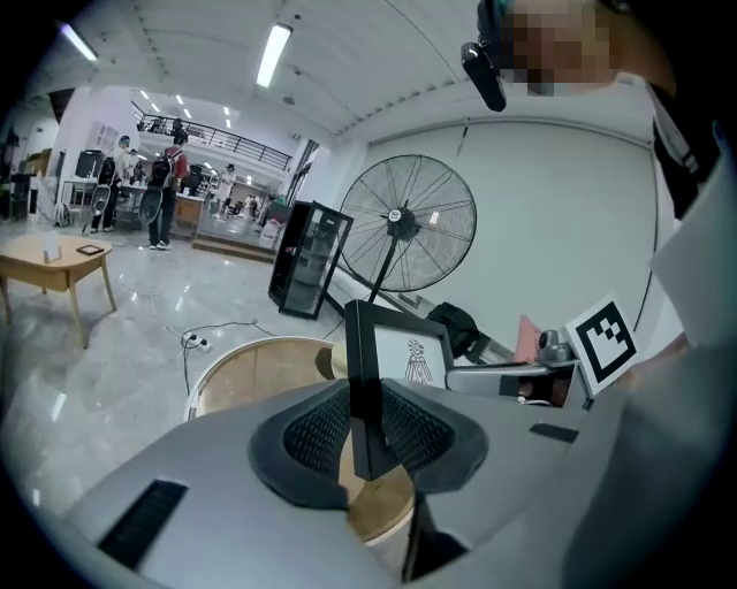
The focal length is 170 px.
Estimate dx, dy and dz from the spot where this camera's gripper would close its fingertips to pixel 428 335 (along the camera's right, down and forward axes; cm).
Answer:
(5.2, -1.3, 5.1)

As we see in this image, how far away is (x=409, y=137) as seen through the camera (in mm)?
1761

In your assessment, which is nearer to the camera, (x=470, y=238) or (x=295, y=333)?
(x=470, y=238)

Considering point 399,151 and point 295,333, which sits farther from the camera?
point 399,151

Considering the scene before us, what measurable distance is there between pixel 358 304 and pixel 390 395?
6.2 cm

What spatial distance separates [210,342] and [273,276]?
0.99 m

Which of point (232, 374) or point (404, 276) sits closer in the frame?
point (232, 374)

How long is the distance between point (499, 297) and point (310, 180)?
14.337 feet

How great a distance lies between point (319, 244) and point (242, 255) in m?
2.05

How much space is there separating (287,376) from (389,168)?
1.13 m

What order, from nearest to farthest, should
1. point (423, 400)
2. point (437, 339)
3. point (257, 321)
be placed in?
point (423, 400)
point (437, 339)
point (257, 321)

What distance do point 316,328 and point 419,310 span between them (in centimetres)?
98.3

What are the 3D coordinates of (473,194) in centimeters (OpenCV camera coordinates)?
(89.6, -83.2, 120.3)

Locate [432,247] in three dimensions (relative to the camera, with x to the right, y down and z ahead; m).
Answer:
(0.336, -0.238, 0.842)

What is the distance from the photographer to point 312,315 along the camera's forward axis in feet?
5.49

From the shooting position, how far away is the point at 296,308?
164.3 centimetres

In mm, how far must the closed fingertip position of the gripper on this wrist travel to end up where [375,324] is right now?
35

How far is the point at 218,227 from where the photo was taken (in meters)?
2.91

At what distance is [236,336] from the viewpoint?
3.328 feet

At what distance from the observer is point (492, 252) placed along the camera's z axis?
109.5 centimetres

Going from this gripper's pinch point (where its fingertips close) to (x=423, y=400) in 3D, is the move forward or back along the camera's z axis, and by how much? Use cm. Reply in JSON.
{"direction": "back", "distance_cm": 3.3}

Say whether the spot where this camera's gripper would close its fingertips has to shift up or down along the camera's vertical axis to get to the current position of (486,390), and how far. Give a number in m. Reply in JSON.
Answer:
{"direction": "down", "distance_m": 0.037}

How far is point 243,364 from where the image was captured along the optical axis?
43.0cm

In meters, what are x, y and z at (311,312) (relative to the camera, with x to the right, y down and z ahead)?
(-0.559, 0.185, 1.713)

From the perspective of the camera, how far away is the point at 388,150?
2020 mm

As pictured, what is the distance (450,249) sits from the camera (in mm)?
767

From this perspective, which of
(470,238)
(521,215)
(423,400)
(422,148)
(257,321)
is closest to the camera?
(423,400)
